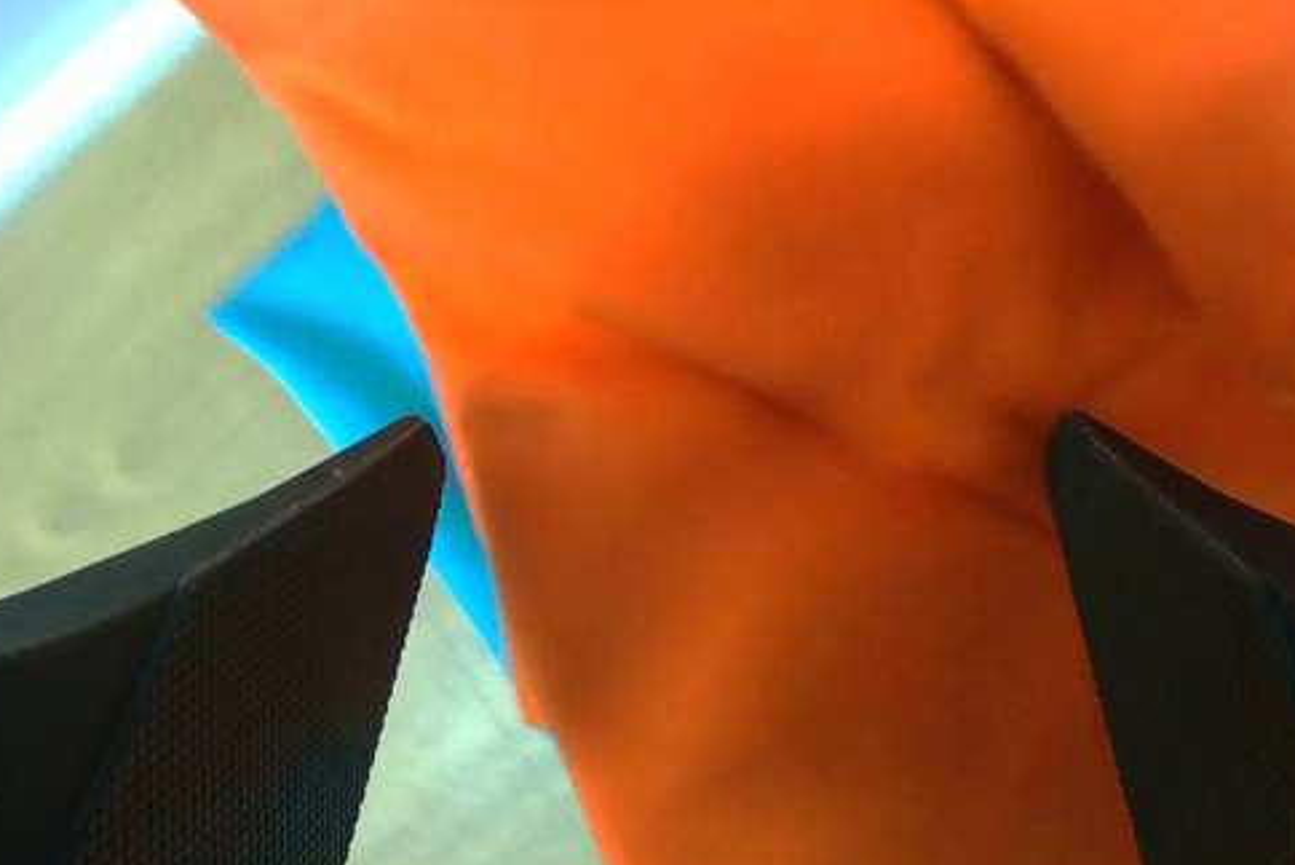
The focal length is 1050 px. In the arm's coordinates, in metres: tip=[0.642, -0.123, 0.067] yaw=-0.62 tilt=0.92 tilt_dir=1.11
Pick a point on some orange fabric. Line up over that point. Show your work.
Orange fabric: pixel (830, 68)
Spot straight below the gripper: (744, 436)
Error right in the image ≈ 0.014 m
Error up in the image ≈ 0.052 m
Image right, in the arm's axes = (cos(yaw), sin(yaw)) = (cos(-0.62), sin(-0.62)) = (0.814, -0.581)
Image up, in the arm's axes = (-sin(yaw), cos(yaw)) = (0.581, 0.814)
Move = error right × image right + error up × image up = 0.014 × (0.814, -0.581) + 0.052 × (0.581, 0.814) = (0.042, 0.034) m
Target = tip + move = (0.642, -0.123) + (0.042, 0.034) = (0.684, -0.089) m
Length of the move = √(0.042² + 0.034²) = 0.054 m
Lined up already (within 0.02 m)? 0.054 ≥ 0.02, so no
